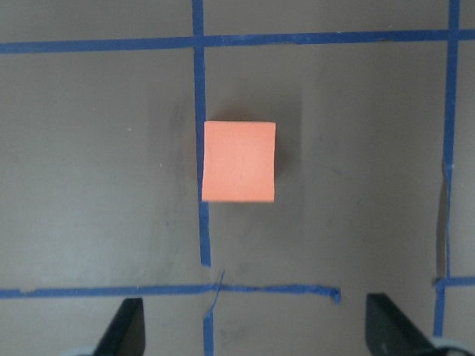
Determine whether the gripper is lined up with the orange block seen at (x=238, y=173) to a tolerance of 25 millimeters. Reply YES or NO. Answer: NO
